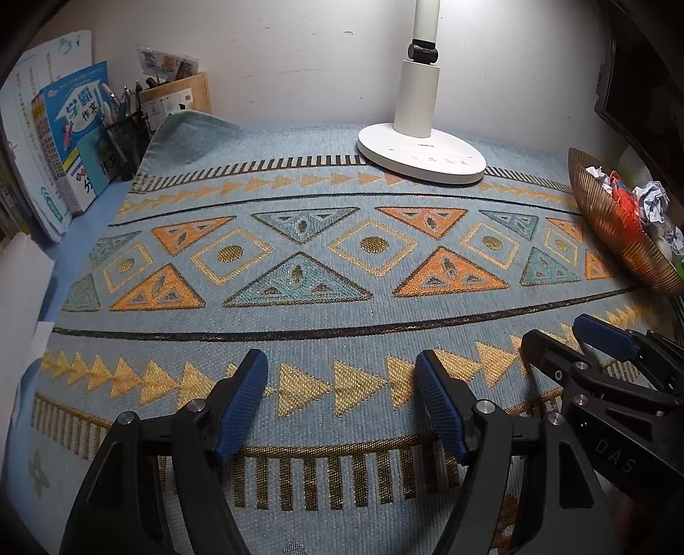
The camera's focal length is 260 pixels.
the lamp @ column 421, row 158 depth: 23.6 cm
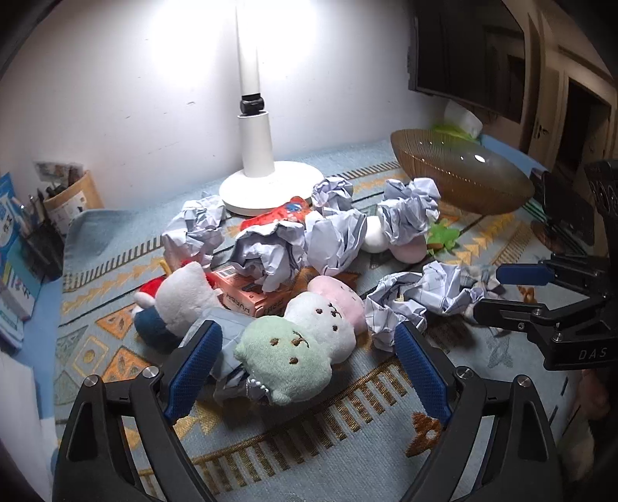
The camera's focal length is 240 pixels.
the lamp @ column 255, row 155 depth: 32.2 cm
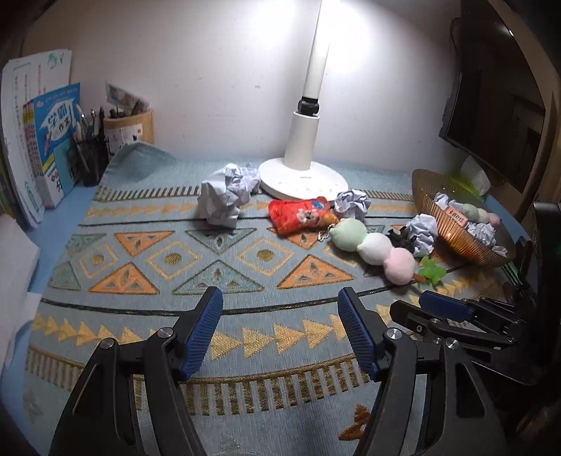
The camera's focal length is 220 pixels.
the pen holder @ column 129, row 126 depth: 24.5 cm
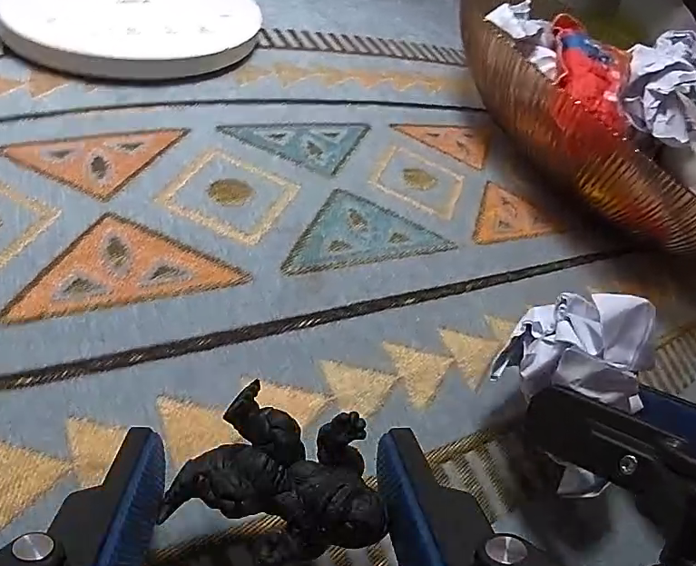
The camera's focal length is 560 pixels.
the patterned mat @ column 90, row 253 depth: 17.2 cm
